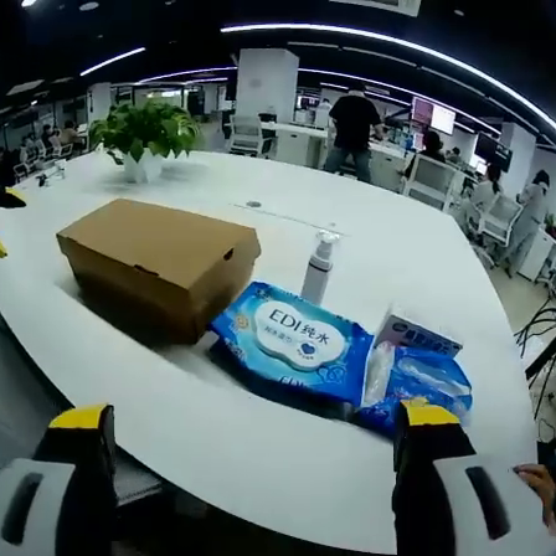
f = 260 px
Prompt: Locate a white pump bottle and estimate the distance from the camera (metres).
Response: (319,267), 0.316 metres

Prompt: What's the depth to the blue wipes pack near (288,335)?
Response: 0.289 metres

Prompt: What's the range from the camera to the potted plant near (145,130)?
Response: 0.661 metres

